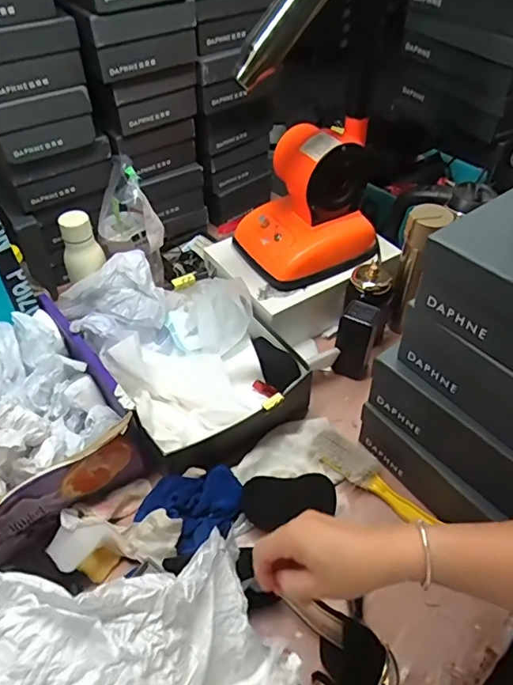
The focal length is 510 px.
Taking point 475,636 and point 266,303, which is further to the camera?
point 266,303

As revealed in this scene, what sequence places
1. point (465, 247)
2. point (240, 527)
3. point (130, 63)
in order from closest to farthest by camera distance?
point (465, 247) → point (240, 527) → point (130, 63)

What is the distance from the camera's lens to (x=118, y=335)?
771 mm

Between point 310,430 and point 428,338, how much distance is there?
0.903 feet

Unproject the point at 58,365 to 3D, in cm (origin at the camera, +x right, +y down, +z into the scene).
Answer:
(-27.6, 3.2, 71.2)

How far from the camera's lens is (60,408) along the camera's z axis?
700 millimetres

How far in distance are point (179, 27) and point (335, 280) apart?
18.83 inches

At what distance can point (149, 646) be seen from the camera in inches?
14.40

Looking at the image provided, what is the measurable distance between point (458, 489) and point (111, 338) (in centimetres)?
52.3

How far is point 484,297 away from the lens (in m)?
0.493

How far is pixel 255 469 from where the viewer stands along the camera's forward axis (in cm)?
73.6

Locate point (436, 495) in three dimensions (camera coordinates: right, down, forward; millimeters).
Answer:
(239, 203, 677)

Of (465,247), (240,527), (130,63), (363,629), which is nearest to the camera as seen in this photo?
(465,247)

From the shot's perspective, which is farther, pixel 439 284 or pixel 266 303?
pixel 266 303

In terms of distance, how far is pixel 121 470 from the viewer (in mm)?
704

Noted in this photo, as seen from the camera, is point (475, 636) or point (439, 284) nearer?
point (439, 284)

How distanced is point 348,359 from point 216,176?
0.506 metres

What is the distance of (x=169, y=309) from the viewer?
88.4 centimetres

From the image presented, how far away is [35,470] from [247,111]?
0.767m

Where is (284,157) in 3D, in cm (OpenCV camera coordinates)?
(4.6, -30.5, 84.5)

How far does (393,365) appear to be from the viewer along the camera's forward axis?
0.651m

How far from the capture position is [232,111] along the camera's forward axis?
98.6 cm

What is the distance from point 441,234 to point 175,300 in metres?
0.507
